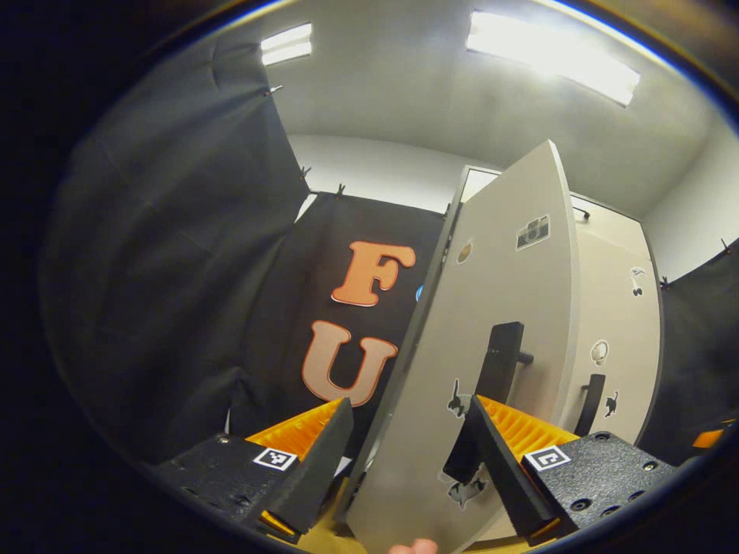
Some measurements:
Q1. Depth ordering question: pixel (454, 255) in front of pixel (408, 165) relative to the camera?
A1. Yep.

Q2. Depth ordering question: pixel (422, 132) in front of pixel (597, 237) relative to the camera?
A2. Nope.

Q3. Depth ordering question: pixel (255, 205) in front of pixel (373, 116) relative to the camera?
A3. Yep.

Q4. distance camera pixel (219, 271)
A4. Roughly 0.633 meters.

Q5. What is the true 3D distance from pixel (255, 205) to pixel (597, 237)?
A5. Roughly 0.969 meters.

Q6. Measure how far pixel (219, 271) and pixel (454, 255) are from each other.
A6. Roughly 0.640 meters.

